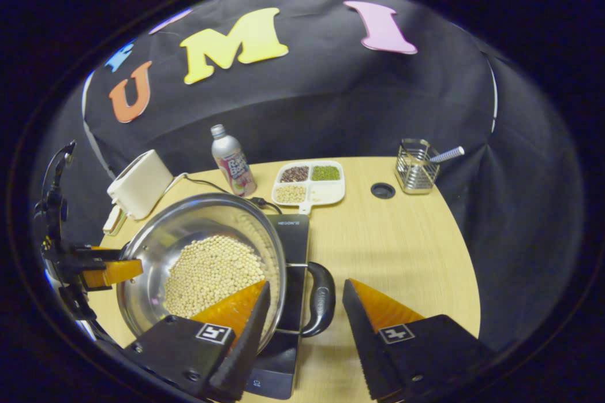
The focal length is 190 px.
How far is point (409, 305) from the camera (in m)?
0.208
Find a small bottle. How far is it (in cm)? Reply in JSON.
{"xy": [228, 153], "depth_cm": 34.6}
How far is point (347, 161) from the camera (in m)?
0.472
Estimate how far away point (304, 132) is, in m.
0.521
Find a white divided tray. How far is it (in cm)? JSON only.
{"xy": [325, 191], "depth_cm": 39.2}
